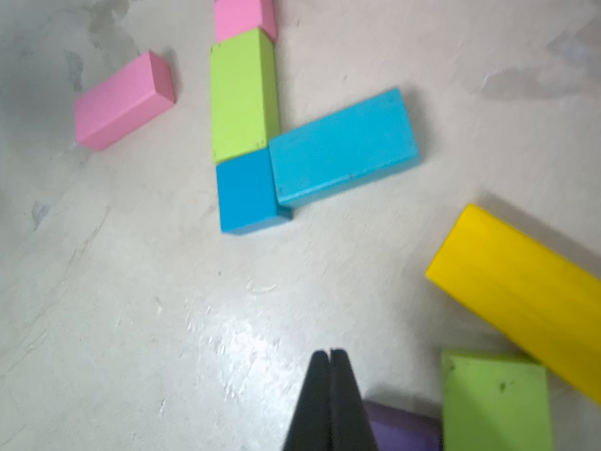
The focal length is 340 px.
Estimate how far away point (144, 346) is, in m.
0.169
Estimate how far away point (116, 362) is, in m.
0.172
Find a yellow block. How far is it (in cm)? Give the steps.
Location: (583, 328)
Edges: (516, 343), (569, 261)
Span in the image = sqrt((569 - 516)^2 + (343 - 261)^2) = 98 px
True span: about 2.9 cm
Depth = focal length * true span / span in the image = 340 * 2.9 / 98 = 10.1 cm
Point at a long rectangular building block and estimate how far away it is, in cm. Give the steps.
Location: (358, 145)
Edges: (273, 173), (410, 125)
Span in the image = sqrt((410 - 273)^2 + (173 - 125)^2) = 145 px
True span: about 6.0 cm
Depth = focal length * true span / span in the image = 340 * 6.0 / 145 = 14.1 cm
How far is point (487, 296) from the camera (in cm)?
11.1
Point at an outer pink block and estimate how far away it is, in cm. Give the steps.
Location: (116, 107)
Edges: (76, 132), (170, 71)
Span in the image = sqrt((170 - 76)^2 + (132 - 71)^2) = 112 px
True span: about 6.4 cm
Depth = focal length * true span / span in the image = 340 * 6.4 / 112 = 19.4 cm
